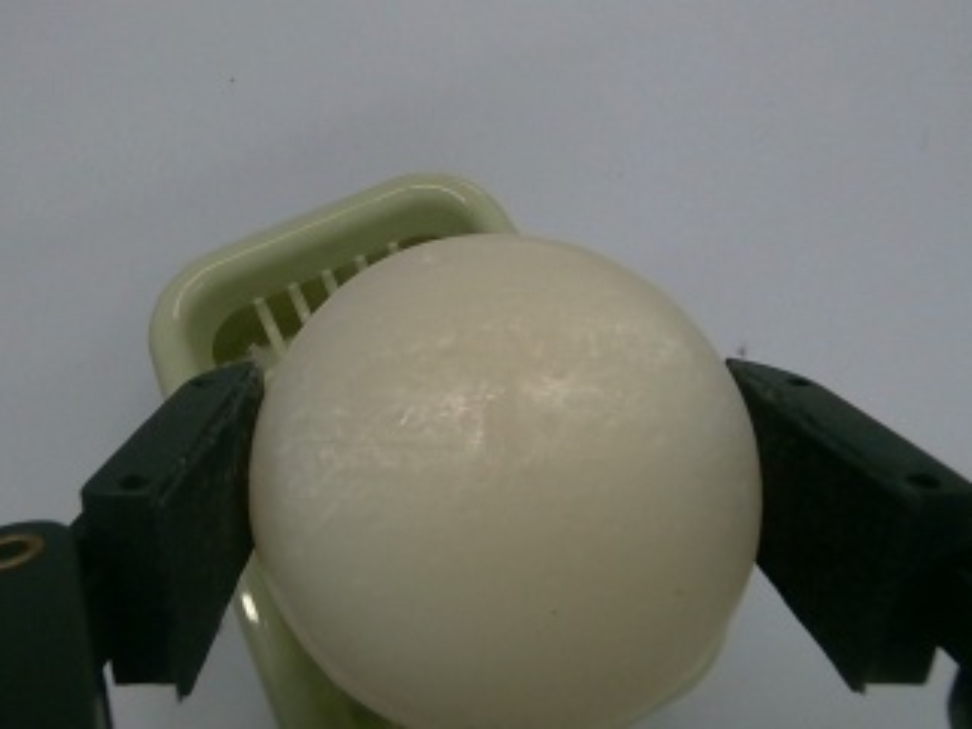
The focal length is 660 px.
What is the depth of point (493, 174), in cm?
19.6
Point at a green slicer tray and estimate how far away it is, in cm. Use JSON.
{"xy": [241, 299], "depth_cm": 15.4}
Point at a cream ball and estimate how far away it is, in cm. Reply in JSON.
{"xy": [508, 490], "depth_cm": 7.1}
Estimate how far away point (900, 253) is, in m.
0.181
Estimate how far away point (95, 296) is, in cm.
18.4
